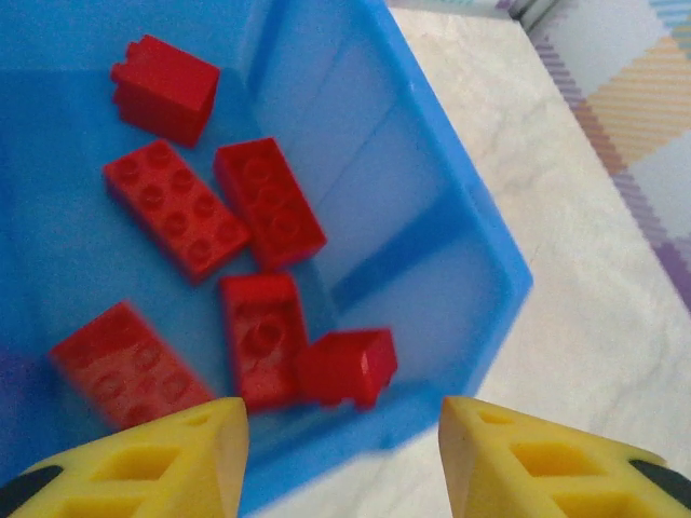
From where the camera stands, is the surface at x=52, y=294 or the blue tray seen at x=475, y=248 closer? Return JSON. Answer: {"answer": "blue tray seen at x=475, y=248"}
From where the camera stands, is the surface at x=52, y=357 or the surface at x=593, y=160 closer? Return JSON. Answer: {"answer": "surface at x=52, y=357"}
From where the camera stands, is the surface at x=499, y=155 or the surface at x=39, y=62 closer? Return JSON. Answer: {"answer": "surface at x=39, y=62"}
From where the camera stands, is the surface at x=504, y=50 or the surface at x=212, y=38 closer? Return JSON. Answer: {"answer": "surface at x=212, y=38"}
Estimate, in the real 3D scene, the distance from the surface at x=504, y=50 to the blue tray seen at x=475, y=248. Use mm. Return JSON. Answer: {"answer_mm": 354}
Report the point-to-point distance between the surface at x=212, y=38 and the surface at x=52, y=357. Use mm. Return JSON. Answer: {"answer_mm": 176}
